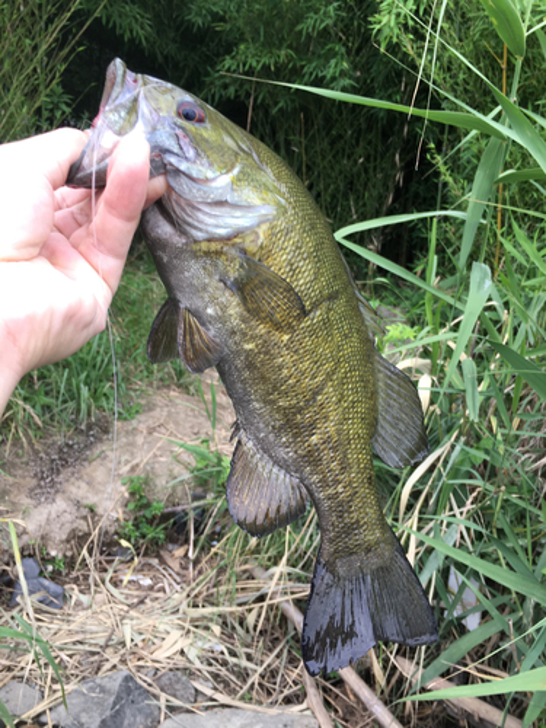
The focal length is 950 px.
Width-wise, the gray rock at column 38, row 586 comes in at 0.062 metres.
